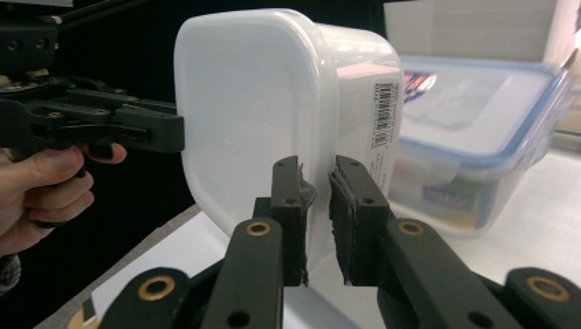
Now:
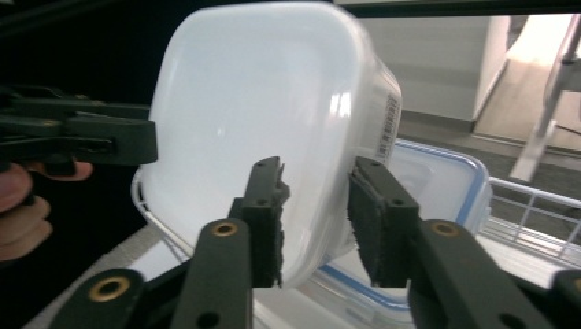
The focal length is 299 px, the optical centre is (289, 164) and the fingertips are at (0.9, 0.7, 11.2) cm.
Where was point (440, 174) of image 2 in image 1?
[510, 87]
